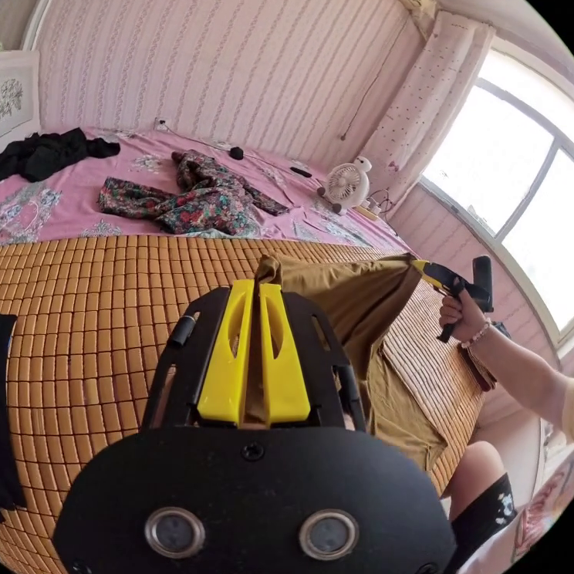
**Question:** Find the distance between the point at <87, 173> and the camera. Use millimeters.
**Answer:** about 439 mm

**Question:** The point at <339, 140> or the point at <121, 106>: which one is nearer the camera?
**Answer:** the point at <121, 106>

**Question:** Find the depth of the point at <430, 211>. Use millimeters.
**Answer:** about 1467 mm

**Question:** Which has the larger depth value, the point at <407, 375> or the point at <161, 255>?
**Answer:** the point at <407, 375>

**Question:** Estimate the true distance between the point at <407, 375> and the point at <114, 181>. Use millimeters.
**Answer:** about 927 mm

